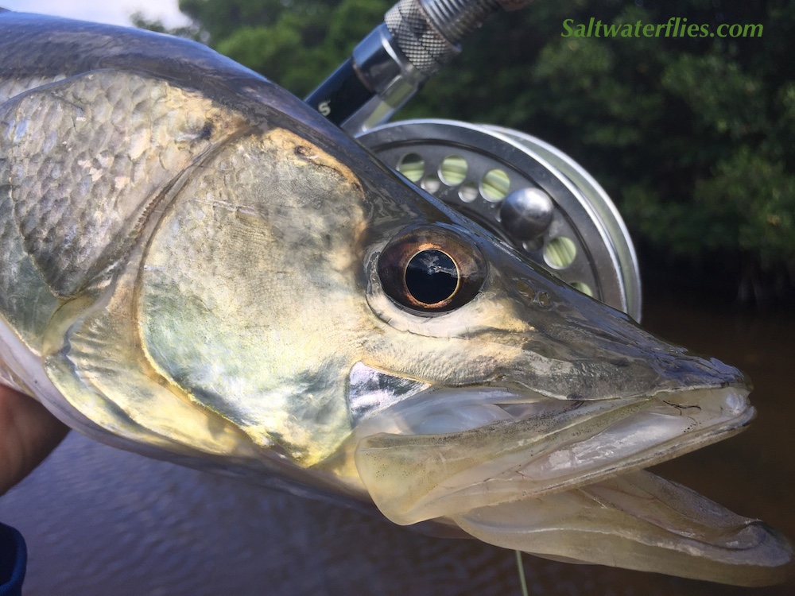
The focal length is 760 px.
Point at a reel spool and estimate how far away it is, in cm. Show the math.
Location: (520, 200)
Edges: (386, 124), (639, 274)
Size in the image = √((639 - 386)² + (274 - 124)²) = 294 px
True size ≈ 9.3 cm
Distance = focal length · true size / size in the image = 760 · 9.3 / 294 = 24.0 cm
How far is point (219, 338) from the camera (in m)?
0.151
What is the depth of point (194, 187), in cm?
15.7
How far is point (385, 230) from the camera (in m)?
0.153
